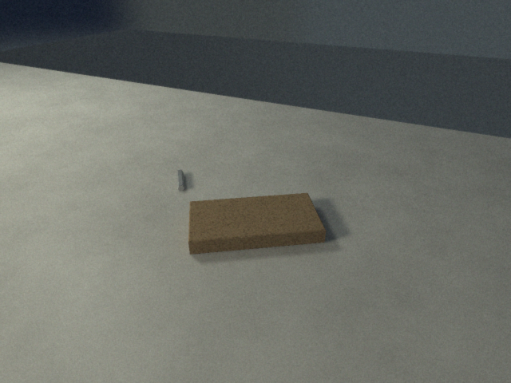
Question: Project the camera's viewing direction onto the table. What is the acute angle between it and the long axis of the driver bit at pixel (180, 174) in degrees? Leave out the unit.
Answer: 12

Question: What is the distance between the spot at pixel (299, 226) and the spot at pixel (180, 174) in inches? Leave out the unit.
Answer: 5.7

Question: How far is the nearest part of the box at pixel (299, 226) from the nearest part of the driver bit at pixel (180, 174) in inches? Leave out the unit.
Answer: 1.6

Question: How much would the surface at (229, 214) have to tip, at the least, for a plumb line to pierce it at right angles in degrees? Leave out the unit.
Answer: 0

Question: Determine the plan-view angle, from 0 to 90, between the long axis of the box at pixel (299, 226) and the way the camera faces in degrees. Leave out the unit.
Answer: 82

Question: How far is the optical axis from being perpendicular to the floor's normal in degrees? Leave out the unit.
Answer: 31

